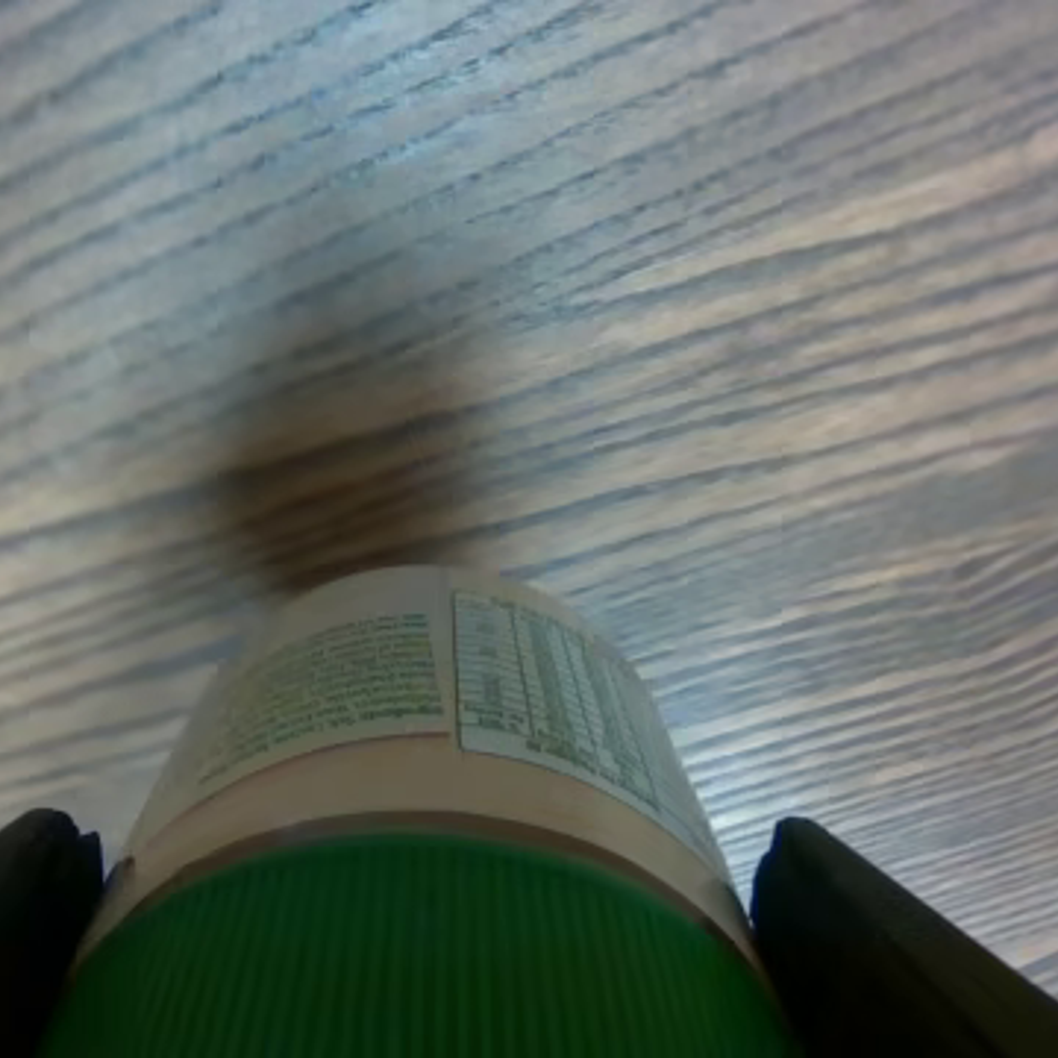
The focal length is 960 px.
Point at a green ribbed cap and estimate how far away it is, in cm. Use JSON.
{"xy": [401, 941], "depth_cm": 6.5}
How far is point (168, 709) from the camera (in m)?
0.183
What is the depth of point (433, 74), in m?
0.159
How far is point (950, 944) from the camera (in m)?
0.068
